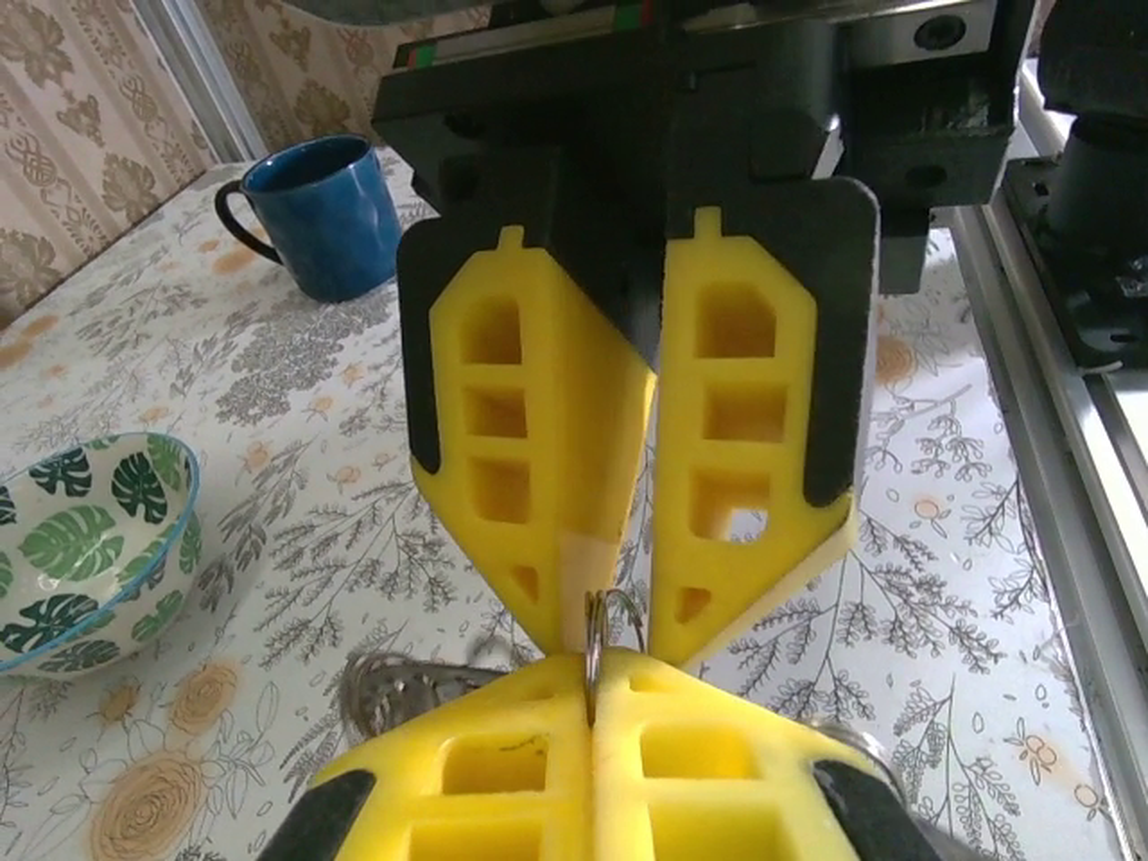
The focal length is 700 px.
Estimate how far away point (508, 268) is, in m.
0.101
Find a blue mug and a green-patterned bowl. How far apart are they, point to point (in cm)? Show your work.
Blue mug: at (320, 201), depth ≈ 43.4 cm
Green-patterned bowl: at (101, 546), depth ≈ 33.0 cm
Difference in the image plane ≈ 20.9 cm
Depth difference = 43.4 - 33.0 = 10.4 cm
Distance = √(difference in the image plane² + depth difference²) = √(20.9² + 10.4²) = 23.3 cm
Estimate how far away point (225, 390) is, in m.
0.436
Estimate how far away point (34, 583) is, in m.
0.314
